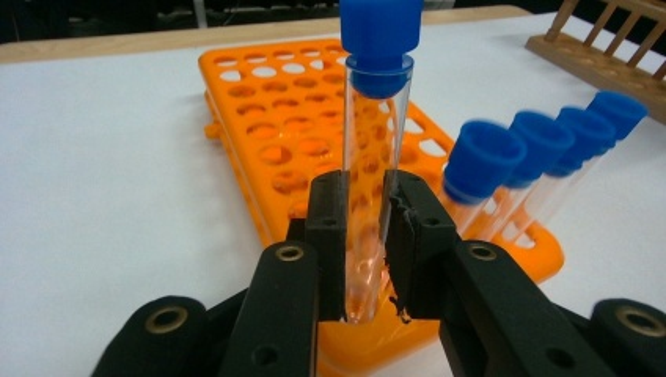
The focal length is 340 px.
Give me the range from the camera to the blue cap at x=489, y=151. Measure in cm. In camera coordinates, the blue cap at x=489, y=151 has a depth of 9 cm.
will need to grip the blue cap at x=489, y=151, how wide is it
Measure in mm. A gripper closing on the blue cap at x=489, y=151 needs an opening of about 14 mm.
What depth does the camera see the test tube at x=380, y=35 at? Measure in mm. From where the picture was taken, the test tube at x=380, y=35 is about 59 mm away.
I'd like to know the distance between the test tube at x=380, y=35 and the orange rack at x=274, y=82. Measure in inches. Going straight from the test tube at x=380, y=35 to the orange rack at x=274, y=82 covers 8 in.
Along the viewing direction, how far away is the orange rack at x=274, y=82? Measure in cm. In camera coordinates, the orange rack at x=274, y=82 has a depth of 24 cm.
